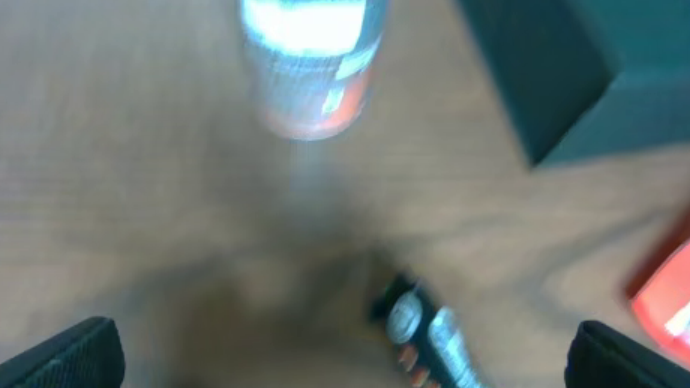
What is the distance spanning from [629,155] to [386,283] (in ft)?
0.53

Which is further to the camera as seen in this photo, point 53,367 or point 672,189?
point 672,189

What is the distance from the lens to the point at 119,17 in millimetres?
282

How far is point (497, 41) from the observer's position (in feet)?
0.91

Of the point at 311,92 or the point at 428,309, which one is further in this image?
the point at 311,92

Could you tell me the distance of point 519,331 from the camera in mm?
226

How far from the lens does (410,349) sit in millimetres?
195

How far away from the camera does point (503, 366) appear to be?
0.22 metres

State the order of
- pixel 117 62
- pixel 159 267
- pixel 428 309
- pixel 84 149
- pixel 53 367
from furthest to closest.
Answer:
pixel 117 62, pixel 84 149, pixel 159 267, pixel 428 309, pixel 53 367

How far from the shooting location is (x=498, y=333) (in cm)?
22.4

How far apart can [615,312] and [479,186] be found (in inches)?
3.44

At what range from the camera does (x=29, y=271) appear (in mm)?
214

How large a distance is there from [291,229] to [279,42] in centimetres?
8.8

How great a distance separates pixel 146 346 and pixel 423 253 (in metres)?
0.13

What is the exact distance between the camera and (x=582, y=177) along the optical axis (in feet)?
0.88

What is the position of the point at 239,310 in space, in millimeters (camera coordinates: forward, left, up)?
(217, 47, -51)

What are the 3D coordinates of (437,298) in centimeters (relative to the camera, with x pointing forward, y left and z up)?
(22.9, -4.3, -4.9)

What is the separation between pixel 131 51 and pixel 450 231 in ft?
0.67

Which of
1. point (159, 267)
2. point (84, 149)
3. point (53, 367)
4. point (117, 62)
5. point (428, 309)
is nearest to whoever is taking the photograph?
point (53, 367)

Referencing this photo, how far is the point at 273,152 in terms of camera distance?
0.832ft

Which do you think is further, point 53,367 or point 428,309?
point 428,309

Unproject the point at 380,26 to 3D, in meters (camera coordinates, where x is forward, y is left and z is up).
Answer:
(0.213, -0.015, 0.074)

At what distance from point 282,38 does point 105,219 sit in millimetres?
120
